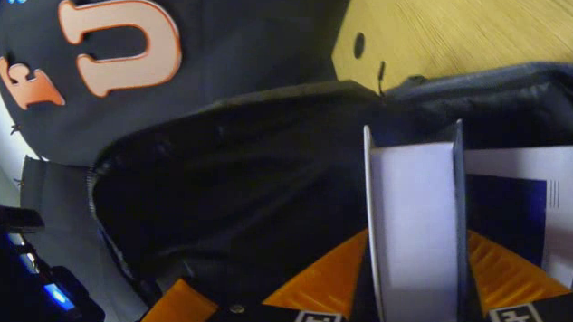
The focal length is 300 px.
When point (x=220, y=18) and point (x=178, y=104) are compared by distance to the camera, the closer is point (x=220, y=18).
The distance from point (x=416, y=278) to point (x=178, y=104) is 73.3 cm.
Point (x=533, y=5) is more remote from the camera than point (x=497, y=292) by 5.7 cm.
The range from the camera to point (x=395, y=263) is 10.5 cm.
